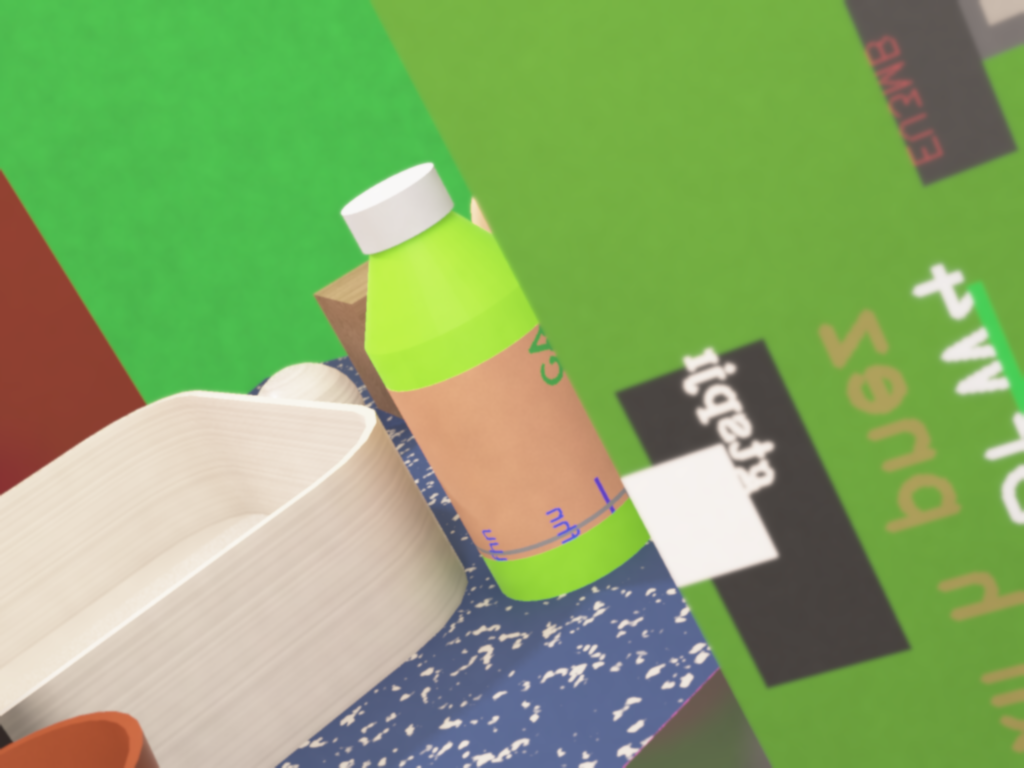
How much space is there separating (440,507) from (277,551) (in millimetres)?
131

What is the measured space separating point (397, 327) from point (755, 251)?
0.268 meters

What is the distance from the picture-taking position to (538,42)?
0.656ft

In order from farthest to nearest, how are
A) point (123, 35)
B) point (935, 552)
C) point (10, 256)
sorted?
point (123, 35) > point (10, 256) > point (935, 552)

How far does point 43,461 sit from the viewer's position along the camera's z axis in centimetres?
92.4

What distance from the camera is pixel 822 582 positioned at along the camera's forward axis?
0.734ft

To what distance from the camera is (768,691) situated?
23.4 centimetres

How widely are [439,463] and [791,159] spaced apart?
29.4 centimetres

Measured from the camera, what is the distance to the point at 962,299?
0.201 m

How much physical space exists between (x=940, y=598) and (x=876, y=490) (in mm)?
18

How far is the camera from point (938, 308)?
0.665ft

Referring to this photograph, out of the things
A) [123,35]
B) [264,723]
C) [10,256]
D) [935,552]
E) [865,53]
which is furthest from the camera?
[123,35]

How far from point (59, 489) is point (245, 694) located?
235 millimetres

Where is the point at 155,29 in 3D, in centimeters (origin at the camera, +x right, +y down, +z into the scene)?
(-83.3, -82.8, 382.2)

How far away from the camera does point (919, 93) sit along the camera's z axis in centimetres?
19.2

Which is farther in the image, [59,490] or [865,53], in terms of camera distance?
[59,490]

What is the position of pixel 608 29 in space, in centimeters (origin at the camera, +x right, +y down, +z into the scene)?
(1.2, -4.3, 19.7)

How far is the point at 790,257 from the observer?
20.4 centimetres

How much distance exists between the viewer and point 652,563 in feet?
1.564

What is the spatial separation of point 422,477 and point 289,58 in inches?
136.71

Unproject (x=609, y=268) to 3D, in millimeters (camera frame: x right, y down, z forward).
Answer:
(13, -15, 211)

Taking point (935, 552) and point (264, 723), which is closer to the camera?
point (935, 552)

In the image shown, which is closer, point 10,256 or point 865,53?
point 865,53
